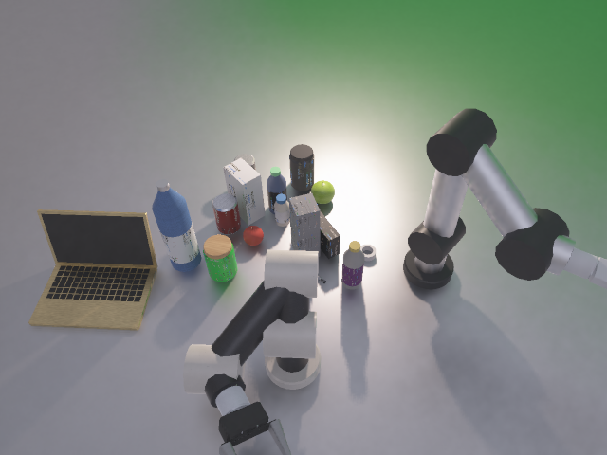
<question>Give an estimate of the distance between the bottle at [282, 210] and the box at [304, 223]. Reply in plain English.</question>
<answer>Measured in 3D, the distance from the bottle at [282, 210] to the box at [304, 223] is 0.6 feet.</answer>
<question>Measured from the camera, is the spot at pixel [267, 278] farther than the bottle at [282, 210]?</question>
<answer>no</answer>
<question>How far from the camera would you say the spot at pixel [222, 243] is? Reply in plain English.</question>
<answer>The camera sees the spot at pixel [222, 243] at a depth of 4.5 feet.</answer>
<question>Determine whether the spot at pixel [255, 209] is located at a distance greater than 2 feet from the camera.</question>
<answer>yes</answer>
